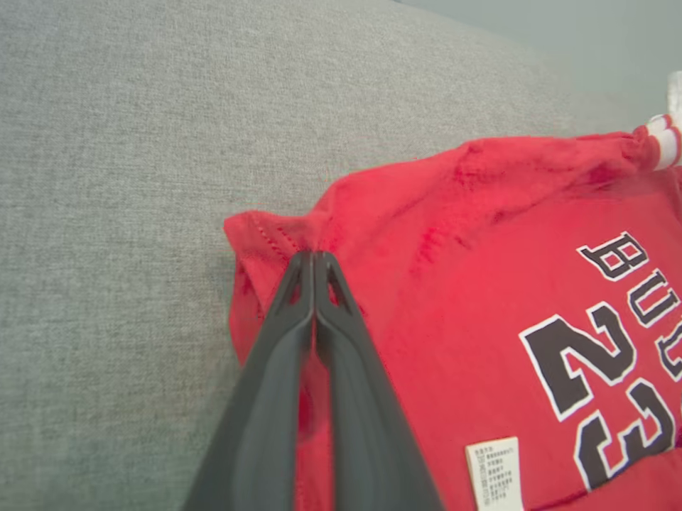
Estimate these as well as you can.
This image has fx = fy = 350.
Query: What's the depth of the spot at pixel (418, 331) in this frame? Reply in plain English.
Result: The spot at pixel (418, 331) lies at roughly 0.161m from the camera.
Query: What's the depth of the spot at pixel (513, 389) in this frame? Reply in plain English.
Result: The spot at pixel (513, 389) lies at roughly 0.168m from the camera.
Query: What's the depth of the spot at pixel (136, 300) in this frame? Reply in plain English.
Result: The spot at pixel (136, 300) lies at roughly 0.118m from the camera.
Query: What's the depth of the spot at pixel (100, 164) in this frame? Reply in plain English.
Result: The spot at pixel (100, 164) lies at roughly 0.132m from the camera.
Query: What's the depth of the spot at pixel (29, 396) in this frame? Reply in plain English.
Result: The spot at pixel (29, 396) lies at roughly 0.096m from the camera.
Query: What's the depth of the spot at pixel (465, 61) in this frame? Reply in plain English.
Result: The spot at pixel (465, 61) lies at roughly 0.287m from the camera.
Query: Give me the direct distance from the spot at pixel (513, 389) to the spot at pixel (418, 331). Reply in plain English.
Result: The real-world distance between the spot at pixel (513, 389) and the spot at pixel (418, 331) is approximately 0.054m.
